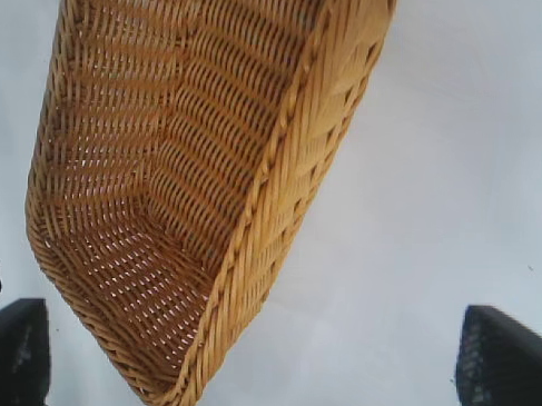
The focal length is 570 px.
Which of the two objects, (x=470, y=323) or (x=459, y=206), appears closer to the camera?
(x=470, y=323)

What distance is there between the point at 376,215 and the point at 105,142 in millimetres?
188

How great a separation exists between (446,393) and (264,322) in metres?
0.119

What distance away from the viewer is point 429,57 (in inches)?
10.85

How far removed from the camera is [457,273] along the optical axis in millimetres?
281

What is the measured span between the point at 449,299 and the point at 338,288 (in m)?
0.063

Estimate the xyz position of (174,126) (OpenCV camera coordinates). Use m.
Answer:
(-0.067, -0.053, 0.390)

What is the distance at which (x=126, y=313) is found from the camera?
0.355m

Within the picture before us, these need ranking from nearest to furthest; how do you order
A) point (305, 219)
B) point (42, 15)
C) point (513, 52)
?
1. point (513, 52)
2. point (305, 219)
3. point (42, 15)

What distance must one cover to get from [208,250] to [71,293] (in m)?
0.091

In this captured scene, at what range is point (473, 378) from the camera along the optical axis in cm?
11.7

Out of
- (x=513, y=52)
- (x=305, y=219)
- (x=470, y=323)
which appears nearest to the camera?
(x=470, y=323)

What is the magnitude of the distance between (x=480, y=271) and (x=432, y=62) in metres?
0.102

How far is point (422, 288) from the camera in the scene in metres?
0.294

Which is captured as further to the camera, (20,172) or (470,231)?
(20,172)

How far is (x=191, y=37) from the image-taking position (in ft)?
1.207

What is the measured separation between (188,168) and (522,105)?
0.702 ft

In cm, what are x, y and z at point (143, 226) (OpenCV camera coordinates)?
(-9.3, 1.7, 41.0)

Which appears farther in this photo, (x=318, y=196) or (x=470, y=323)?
(x=318, y=196)

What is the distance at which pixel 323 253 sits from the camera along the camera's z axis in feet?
1.081

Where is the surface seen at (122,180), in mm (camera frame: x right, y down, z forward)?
(-105, -16, 402)

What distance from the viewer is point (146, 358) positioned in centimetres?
31.9

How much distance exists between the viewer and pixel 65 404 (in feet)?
1.820
